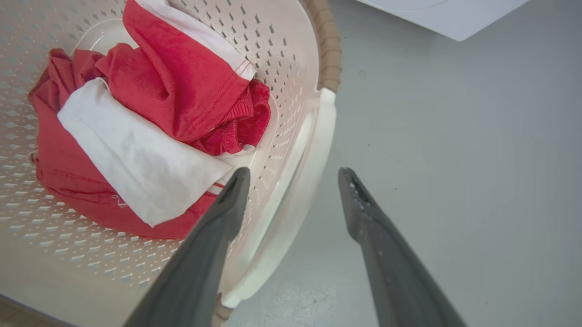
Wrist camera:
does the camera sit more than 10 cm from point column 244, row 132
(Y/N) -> Y.
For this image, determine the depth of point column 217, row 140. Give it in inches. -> Roughly 8.2 in.
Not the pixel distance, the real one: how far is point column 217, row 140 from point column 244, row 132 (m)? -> Roughly 0.027 m.
